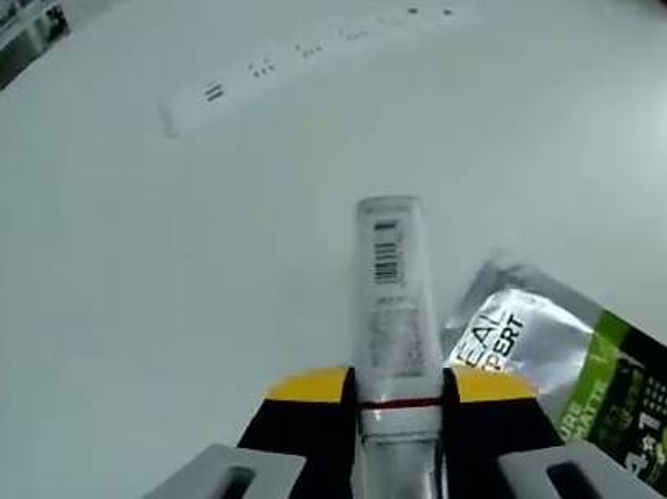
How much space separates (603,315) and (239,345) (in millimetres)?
169

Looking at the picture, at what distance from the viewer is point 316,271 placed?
0.159 metres

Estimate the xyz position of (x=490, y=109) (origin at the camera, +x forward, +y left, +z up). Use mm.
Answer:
(196, -101, 91)

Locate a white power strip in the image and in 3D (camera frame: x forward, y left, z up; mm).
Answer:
(306, 53), at (246, 27, 155)

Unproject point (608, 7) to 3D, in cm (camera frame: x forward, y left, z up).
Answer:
(29.3, -39.1, 35.6)

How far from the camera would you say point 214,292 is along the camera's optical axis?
6.30 inches

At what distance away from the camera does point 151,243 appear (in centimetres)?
17.8

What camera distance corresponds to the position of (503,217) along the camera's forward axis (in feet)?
0.522

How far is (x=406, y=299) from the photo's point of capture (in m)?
0.115

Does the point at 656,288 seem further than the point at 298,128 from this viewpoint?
No

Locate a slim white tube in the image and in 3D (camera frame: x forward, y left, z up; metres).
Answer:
(393, 309), at (0.114, -0.020, -0.020)

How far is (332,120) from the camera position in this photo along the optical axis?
8.01 inches

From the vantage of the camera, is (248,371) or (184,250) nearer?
(248,371)

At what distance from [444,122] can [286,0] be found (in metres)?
0.260

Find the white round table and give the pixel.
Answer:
(156,260)

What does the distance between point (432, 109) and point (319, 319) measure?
0.146 metres

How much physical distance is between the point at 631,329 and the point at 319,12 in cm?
35.9

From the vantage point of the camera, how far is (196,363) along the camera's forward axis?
5.71 inches

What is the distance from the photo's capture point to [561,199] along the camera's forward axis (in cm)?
15.9

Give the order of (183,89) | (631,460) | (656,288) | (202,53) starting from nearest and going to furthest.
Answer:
(631,460) → (656,288) → (183,89) → (202,53)
